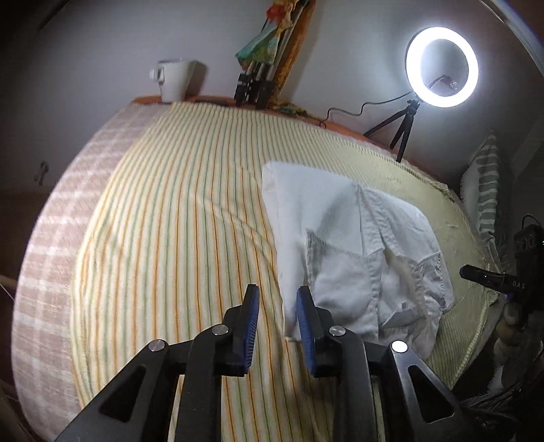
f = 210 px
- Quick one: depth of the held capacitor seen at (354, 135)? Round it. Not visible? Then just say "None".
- None
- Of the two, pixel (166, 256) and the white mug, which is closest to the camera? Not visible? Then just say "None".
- pixel (166, 256)
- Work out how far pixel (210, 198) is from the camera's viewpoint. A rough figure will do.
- 211mm
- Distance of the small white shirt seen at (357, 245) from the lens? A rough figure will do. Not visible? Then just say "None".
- 179mm
